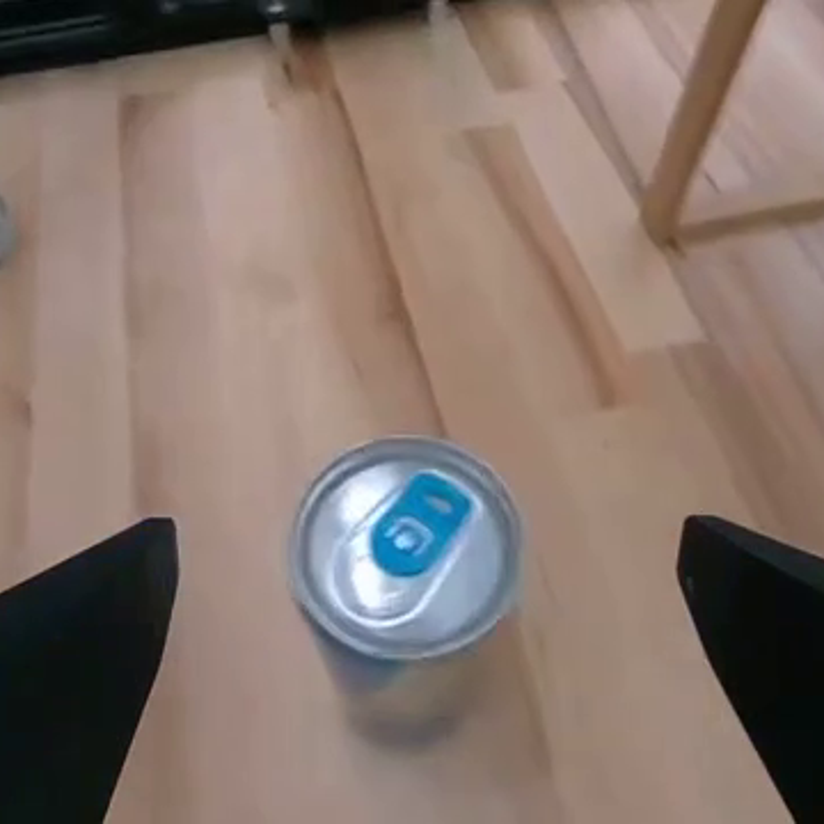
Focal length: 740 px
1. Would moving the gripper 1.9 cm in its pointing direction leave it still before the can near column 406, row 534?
yes
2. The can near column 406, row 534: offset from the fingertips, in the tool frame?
left: 0.2 cm, down: 2.5 cm, forward: 4.6 cm
